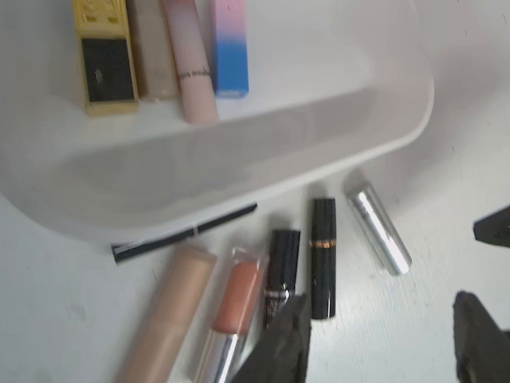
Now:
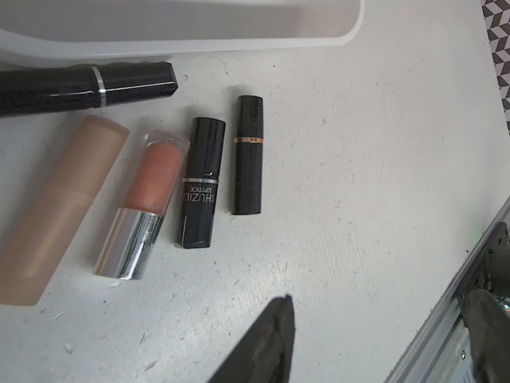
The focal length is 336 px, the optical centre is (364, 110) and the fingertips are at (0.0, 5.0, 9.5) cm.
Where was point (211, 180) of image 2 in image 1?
[288, 292]
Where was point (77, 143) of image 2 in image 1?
[174, 278]
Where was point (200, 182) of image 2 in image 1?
[277, 296]
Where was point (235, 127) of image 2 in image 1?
[310, 231]
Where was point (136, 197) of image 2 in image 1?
[223, 319]
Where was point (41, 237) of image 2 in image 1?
[149, 369]
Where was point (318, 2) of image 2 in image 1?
[387, 86]
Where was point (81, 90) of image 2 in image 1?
[180, 234]
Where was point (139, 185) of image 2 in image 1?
[226, 308]
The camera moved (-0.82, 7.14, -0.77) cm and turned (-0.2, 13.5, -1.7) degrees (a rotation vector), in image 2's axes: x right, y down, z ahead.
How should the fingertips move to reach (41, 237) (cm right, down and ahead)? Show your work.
Match in image 1: (149, 369)
Lens distortion: small
With the camera's turn undone = (149, 369) rotated by (0.2, -13.5, 1.7) degrees = (5, 414)
Parallax in y = 414 − 237 = 177 px
Pixels from centre = 414 − 110 = 304 px
Depth = (focal length × move down − pixels from centre × move ahead) ÷ parallax = (336 × 7.14 − 304 × (-0.77)) ÷ 177 = (2399.04 − (-234.08)) ÷ 177 = 2633.12 ÷ 177 = 14.9 cm
Right of the camera ≈ -14.5 cm
Down from the camera ≈ 5.3 cm
From the fingertips = (right, down, depth) − fingertips = (-14.5, 5.3, 14.9) − (0.0, 5.0, 9.5) = (-14.5, 0.3, 5.4) cm
Between the fingers? no
